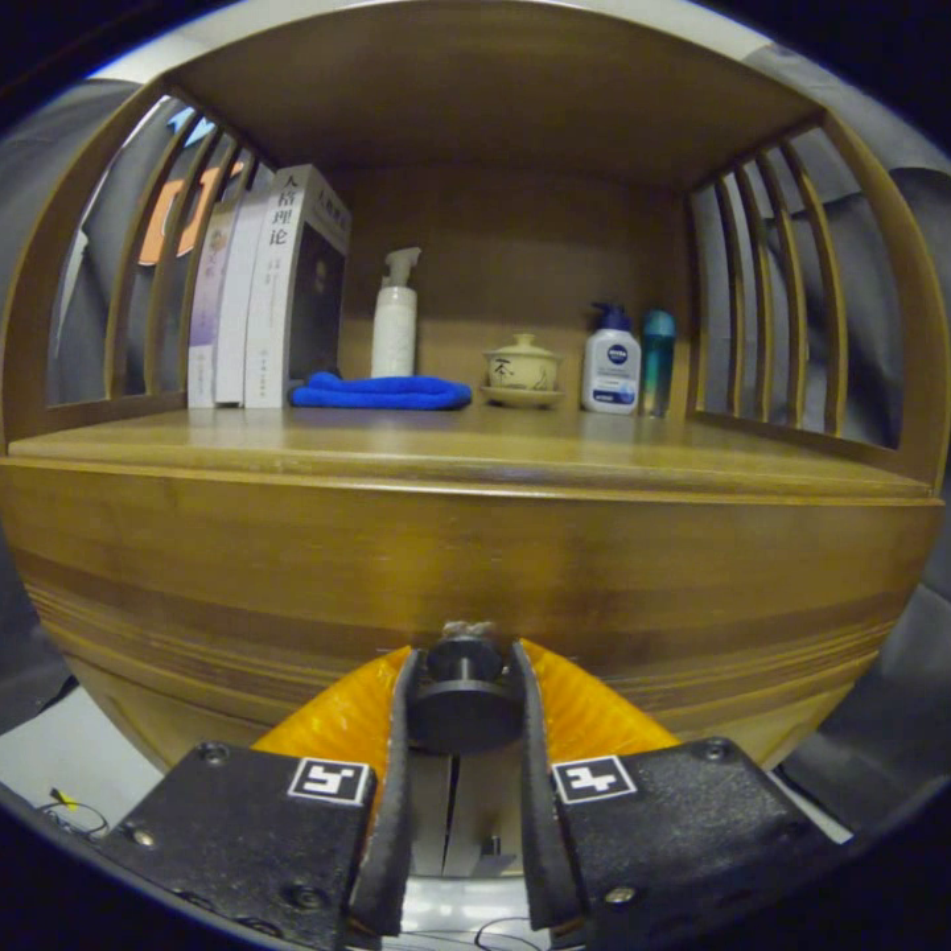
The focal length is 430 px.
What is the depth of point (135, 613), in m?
0.138
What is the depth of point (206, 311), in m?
0.296
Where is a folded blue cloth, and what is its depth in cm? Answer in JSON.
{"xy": [381, 390], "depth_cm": 33.3}
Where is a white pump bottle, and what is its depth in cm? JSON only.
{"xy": [395, 318], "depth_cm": 40.3}
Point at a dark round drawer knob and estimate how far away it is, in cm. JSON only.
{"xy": [461, 699], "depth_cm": 10.2}
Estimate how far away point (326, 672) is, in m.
0.142
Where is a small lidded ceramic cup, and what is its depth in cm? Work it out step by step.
Location: (522, 367)
Endpoints: (485, 368), (559, 372)
Size in pixels = √((559 - 485)² + (372 - 368)²) = 74 px
Physical size ≈ 7.2 cm
Distance from the camera = focal length × physical size / size in pixels = 430 × 7.2 / 74 = 41.8 cm
